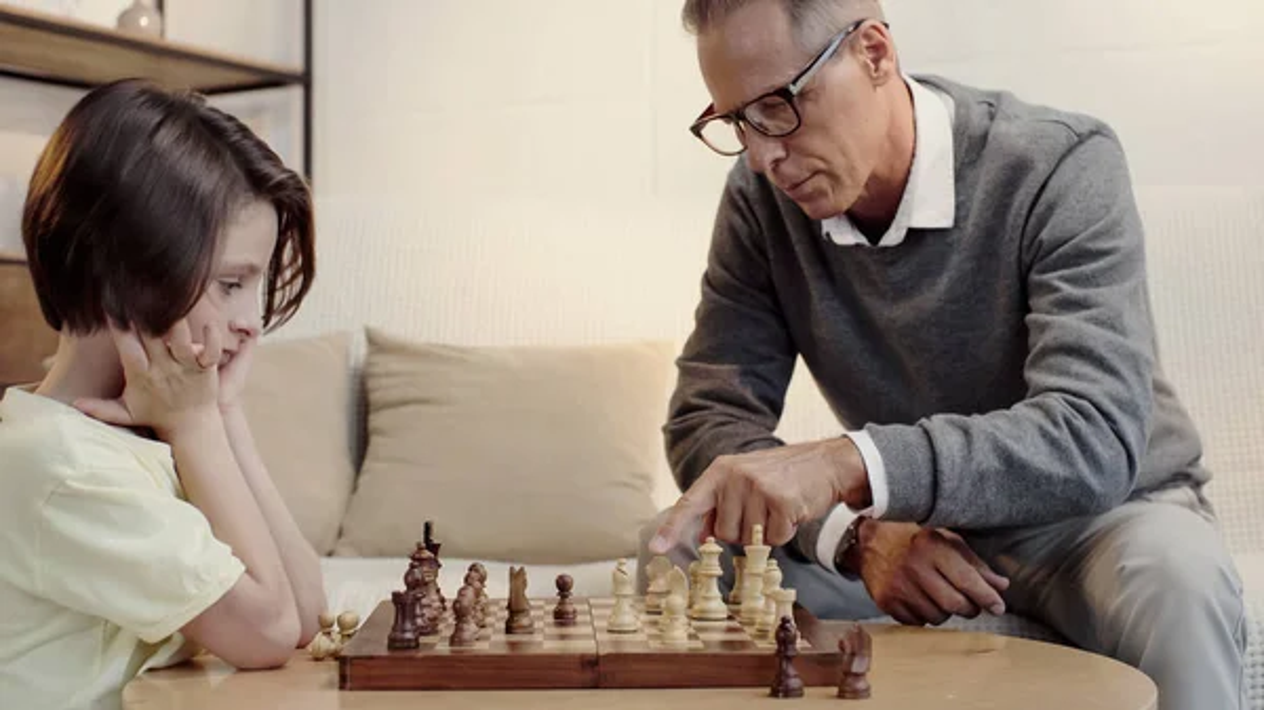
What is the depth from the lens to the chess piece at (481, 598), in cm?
150.0
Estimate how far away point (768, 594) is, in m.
1.46
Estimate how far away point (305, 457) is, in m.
2.62
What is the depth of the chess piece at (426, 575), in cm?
148.4
